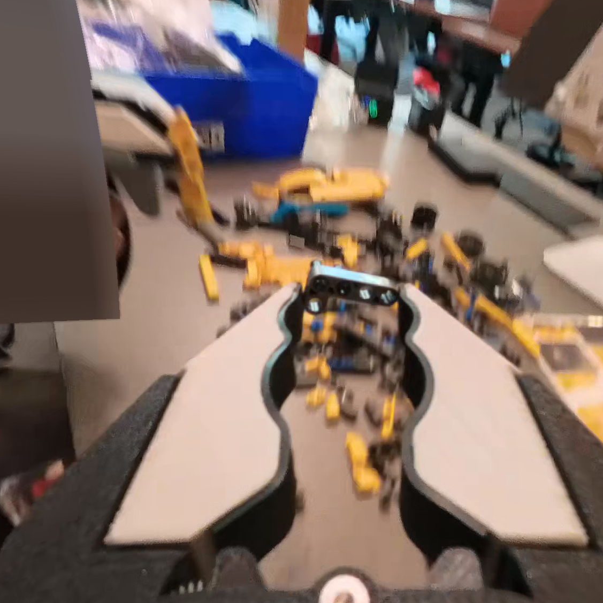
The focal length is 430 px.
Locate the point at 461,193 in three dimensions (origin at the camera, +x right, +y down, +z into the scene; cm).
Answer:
(23.3, -15.2, 60.5)

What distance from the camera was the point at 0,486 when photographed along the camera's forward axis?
0.811 feet

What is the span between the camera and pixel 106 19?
0.60 metres

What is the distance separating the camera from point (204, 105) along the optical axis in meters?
0.52

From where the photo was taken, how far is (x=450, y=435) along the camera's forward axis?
0.07 meters

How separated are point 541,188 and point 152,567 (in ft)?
2.51

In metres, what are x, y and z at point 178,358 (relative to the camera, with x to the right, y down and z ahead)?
(-0.084, 0.042, 0.317)

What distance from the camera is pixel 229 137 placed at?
1.843 ft

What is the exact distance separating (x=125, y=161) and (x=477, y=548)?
165 mm

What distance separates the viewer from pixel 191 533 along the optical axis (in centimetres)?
6.4

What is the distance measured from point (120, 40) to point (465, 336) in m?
0.66

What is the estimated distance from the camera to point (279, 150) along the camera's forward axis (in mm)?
605

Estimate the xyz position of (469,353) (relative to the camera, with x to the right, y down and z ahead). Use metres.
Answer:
(0.040, 0.013, 0.096)

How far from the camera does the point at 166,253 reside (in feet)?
1.35

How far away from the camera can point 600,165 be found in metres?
0.40
